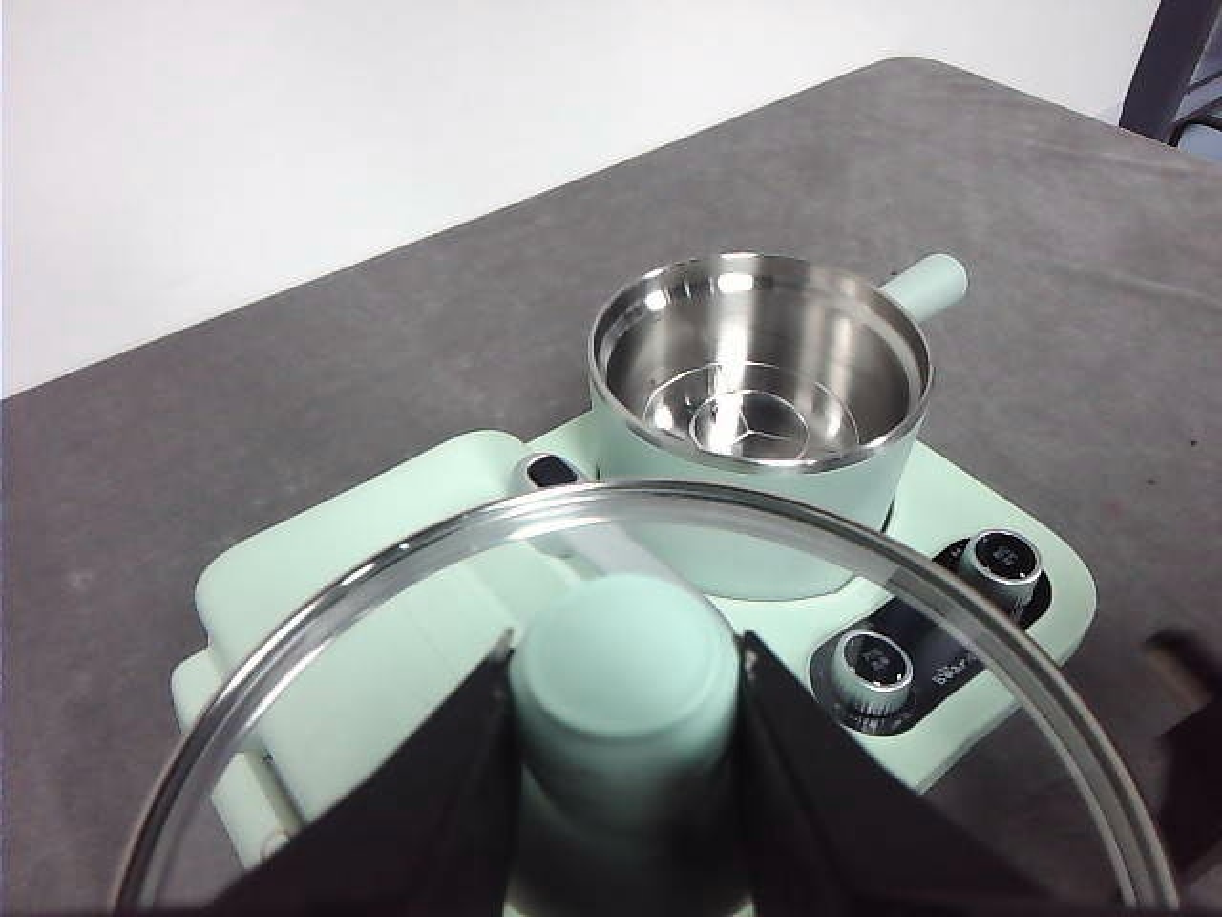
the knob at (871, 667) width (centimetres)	3.1
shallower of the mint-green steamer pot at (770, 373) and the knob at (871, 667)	knob
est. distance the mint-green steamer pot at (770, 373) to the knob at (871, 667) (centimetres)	17.1
